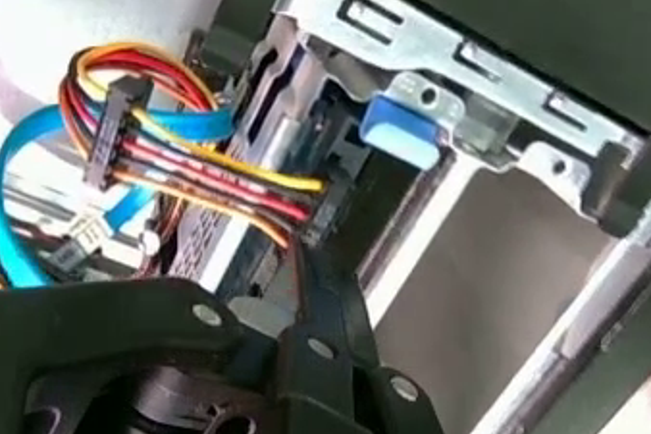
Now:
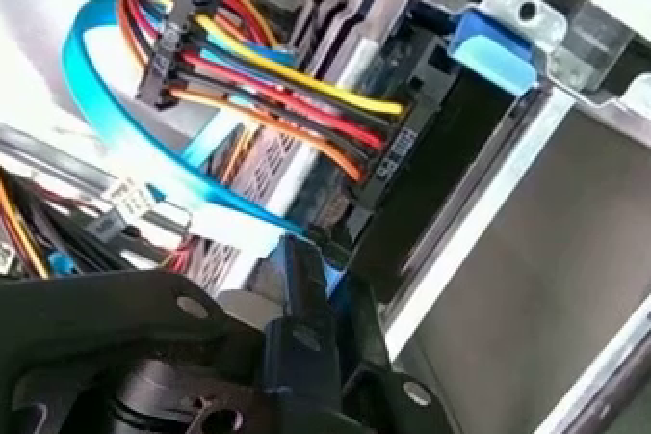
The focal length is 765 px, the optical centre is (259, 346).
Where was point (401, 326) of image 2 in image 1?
hidden
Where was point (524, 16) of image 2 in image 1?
[426, 100]
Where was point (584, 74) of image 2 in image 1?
[487, 137]
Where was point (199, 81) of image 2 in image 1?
[137, 165]
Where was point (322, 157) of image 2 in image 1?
[253, 227]
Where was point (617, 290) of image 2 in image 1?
[536, 309]
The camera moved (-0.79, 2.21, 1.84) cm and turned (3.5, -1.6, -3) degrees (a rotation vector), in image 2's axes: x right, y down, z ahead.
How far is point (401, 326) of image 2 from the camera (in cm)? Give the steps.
Same point in image 1: hidden, so can't triangulate
Estimated depth ≈ 17.7 cm
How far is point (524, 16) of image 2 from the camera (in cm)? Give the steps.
Same point in image 1: (426, 100)
Lens distortion: small
With the camera's turn undone = (426, 100) rotated by (-3.5, 1.6, 3) degrees = (457, 159)
Disparity in y = 159 - 16 = 143 px
Pixels from centre = 159 - 346 = -187 px
Depth = (focal length × move down - pixels from centre × move ahead) / disparity = (765 × 2.21 - (-187) × 1.84) / 143 = (1690.65 - (-344.08)) / 143 = 2034.73 / 143 = 14.2 cm
